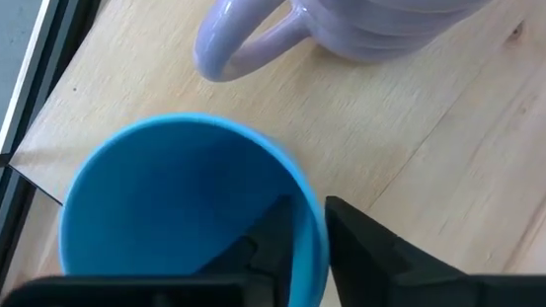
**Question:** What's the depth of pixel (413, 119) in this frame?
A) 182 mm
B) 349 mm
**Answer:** A

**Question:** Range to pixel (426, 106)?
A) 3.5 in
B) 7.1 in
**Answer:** B

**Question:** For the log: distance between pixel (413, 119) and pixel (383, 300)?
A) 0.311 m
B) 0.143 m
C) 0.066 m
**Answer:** B

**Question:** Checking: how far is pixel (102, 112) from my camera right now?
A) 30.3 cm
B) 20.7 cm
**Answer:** B

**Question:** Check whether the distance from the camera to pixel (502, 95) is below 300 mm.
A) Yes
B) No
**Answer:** A

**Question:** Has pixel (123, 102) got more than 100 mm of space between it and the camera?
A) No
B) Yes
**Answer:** B

